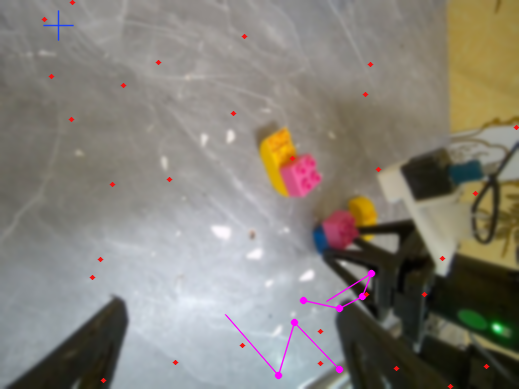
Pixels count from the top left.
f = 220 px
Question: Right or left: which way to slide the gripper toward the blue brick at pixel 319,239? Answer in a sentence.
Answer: To bring the tool in line with the blue brick at pixel 319,239, nudge it right.

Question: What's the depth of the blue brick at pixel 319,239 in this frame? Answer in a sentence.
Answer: The blue brick at pixel 319,239 sits 0.277 meters from the camera.

